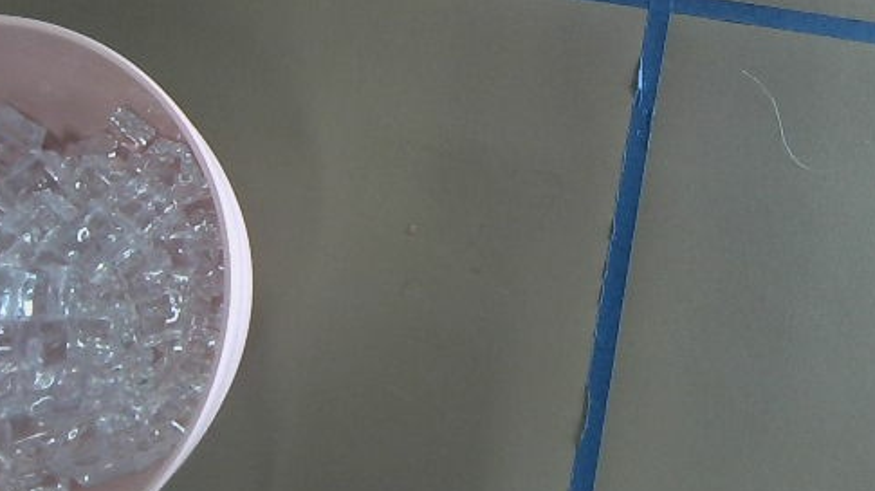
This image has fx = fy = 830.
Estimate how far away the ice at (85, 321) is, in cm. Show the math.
Real size ~ 14.3 cm
Endpoints: (85, 138), (85, 484)
Size in pixels = 484 - 138 = 346 px
Depth = focal length * real size / size in pixels = 830 * 14.3 / 346 = 34.3 cm
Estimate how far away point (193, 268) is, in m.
0.34
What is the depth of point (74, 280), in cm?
33.6
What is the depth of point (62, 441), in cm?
33.7
